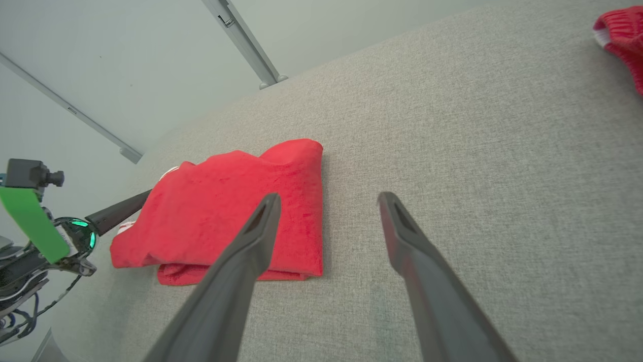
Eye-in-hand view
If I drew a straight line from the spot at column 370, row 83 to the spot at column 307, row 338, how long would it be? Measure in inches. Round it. 10
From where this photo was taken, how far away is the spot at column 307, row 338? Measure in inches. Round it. 7
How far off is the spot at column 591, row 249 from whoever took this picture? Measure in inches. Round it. 5
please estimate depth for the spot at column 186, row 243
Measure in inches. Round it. 8
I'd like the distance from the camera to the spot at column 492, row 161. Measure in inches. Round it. 7
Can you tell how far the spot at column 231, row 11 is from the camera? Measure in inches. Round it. 25
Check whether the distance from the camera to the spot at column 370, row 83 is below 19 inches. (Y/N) Y
